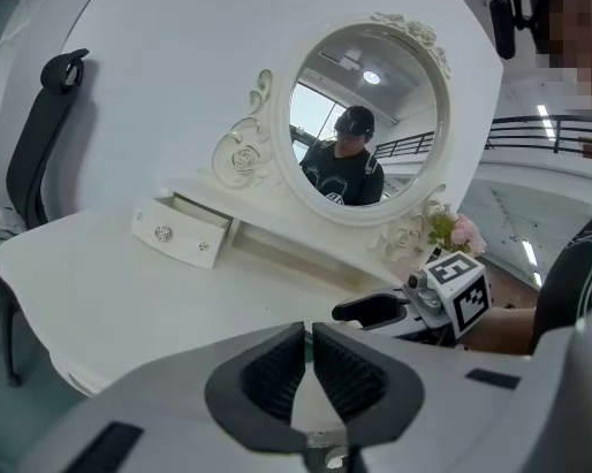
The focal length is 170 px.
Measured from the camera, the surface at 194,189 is 0.338 meters away.
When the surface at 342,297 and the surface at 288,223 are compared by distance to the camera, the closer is the surface at 342,297.
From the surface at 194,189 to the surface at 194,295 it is 0.230 meters.
